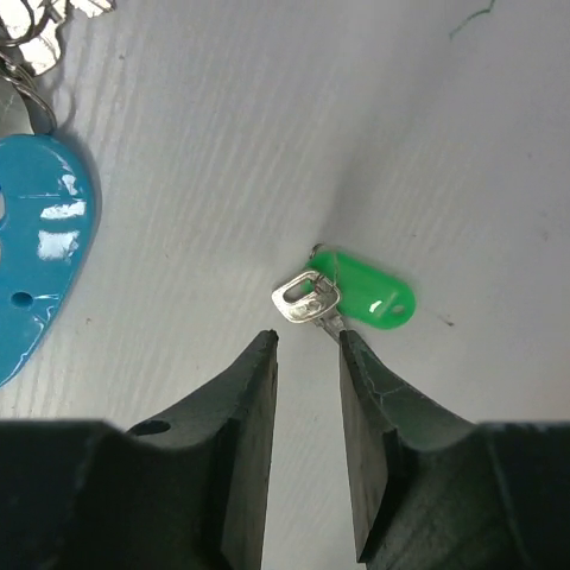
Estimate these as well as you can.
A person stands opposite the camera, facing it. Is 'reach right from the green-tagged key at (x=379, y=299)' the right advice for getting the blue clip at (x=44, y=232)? yes
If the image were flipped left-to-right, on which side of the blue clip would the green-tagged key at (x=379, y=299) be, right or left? left
